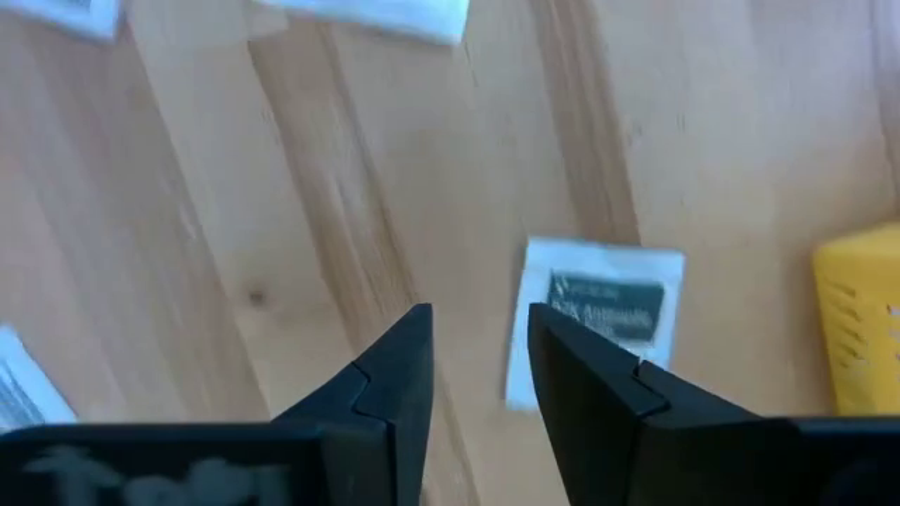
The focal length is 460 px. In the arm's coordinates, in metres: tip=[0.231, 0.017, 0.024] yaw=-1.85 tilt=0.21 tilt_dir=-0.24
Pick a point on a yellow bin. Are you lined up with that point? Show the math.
Yellow bin: at (858, 260)
Spot straight below the gripper: (482, 291)
Gap right in the picture: about 0.103 m
Gap up in the picture: about 0.013 m
Picture right, in the arm's axes = (cos(yaw), sin(yaw)) = (cos(-1.85), sin(-1.85)) = (-0.276, -0.961)
Picture up, in the arm's axes = (-sin(yaw), cos(yaw)) = (0.961, -0.276)
Move = gap right * picture right + gap up * picture up = 0.103 * (-0.276, -0.961) + 0.013 * (0.961, -0.276) = (-0.016, -0.103) m
Goal = tip + move = (0.231, 0.017) + (-0.016, -0.103) = (0.215, -0.086) m
Distance to move = sqrt((-0.016)^2 + (-0.103)^2) = 0.104 m
Lined up (within 0.02 m)? 0.104 >= 0.02, so no
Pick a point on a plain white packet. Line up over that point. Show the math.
Plain white packet: at (567, 262)
Spot straight below the gripper: (482, 291)
Gap right in the picture: about 0.026 m
Gap up in the picture: about 0.010 m
Picture right, in the arm's axes = (cos(yaw), sin(yaw)) = (cos(-1.85), sin(-1.85)) = (-0.276, -0.961)
Picture up, in the arm's axes = (-sin(yaw), cos(yaw)) = (0.961, -0.276)
Move = gap right * picture right + gap up * picture up = 0.026 * (-0.276, -0.961) + 0.010 * (0.961, -0.276) = (0.002, -0.028) m
Goal = tip + move = (0.231, 0.017) + (0.002, -0.028) = (0.233, -0.011) m
Distance to move = sqrt(0.002^2 + (-0.028)^2) = 0.028 m
Lined up before the move (within 0.02 m)? 0.028 >= 0.02, so no
